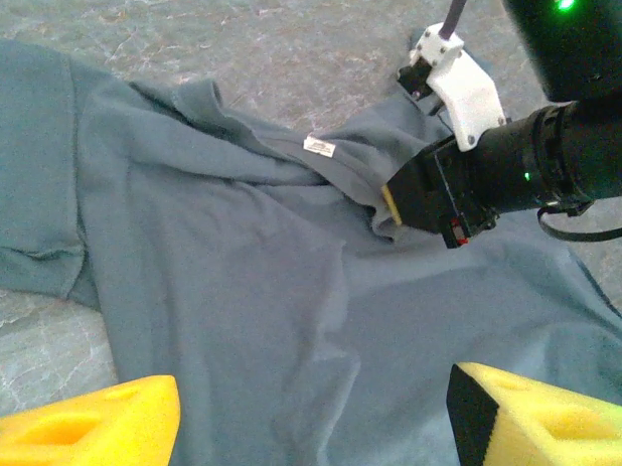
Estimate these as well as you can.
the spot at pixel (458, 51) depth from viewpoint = 0.245 m
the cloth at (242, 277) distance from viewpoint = 0.300 m
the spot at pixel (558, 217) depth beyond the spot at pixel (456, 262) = 0.097 m
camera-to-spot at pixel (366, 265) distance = 0.348 m
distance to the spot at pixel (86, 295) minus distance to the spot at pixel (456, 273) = -0.132 m
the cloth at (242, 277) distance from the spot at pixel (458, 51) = 0.212 m
